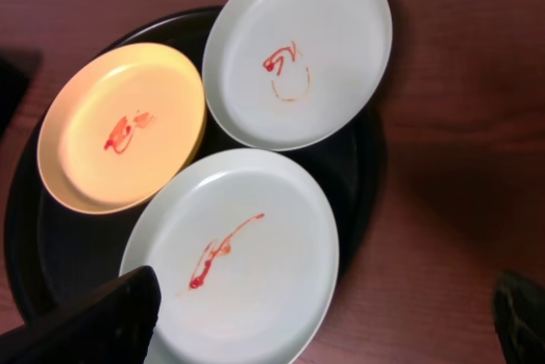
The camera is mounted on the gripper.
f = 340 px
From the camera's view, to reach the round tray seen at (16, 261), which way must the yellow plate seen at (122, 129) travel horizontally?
left

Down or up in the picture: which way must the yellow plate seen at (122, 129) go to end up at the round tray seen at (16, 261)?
down

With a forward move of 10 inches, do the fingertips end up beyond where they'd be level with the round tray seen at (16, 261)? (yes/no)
Yes.

